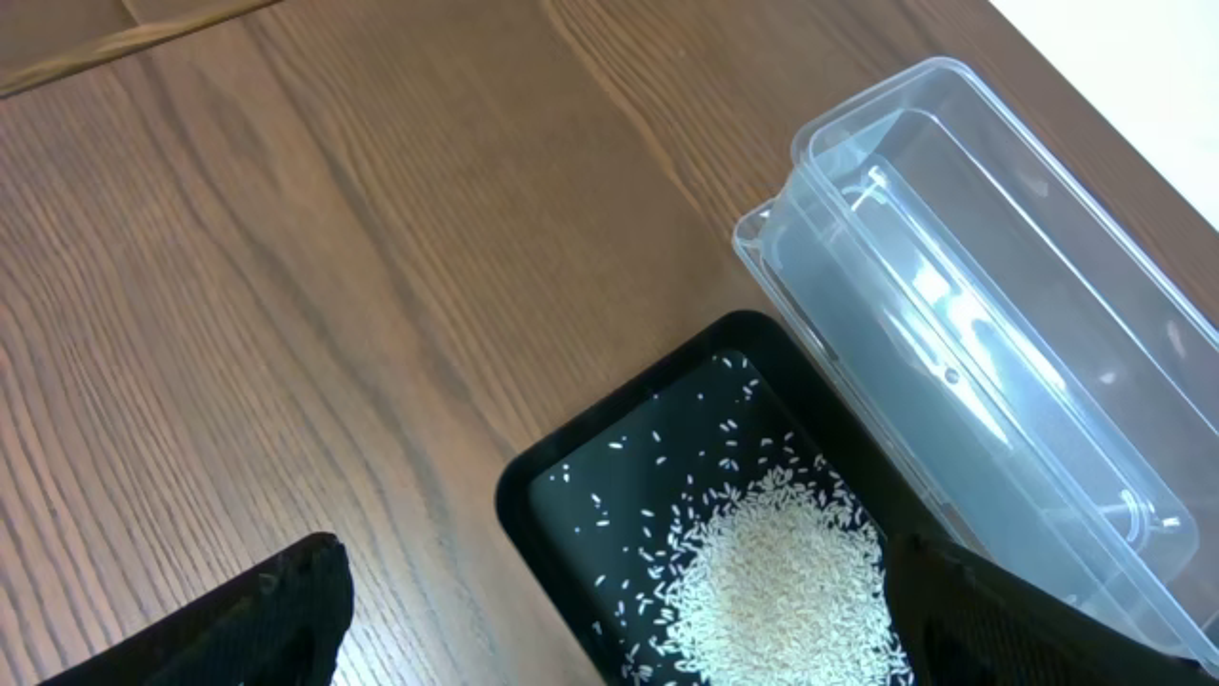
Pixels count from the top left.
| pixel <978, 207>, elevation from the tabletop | 5cm |
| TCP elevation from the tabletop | 25cm |
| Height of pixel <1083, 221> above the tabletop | 9cm |
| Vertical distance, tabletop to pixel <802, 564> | 0cm |
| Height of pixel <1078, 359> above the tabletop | 3cm |
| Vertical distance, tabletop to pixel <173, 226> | 0cm |
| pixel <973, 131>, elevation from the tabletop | 8cm |
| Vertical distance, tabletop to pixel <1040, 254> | 6cm |
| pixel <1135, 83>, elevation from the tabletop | 3cm |
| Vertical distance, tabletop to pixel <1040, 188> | 9cm |
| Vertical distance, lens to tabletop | 35cm |
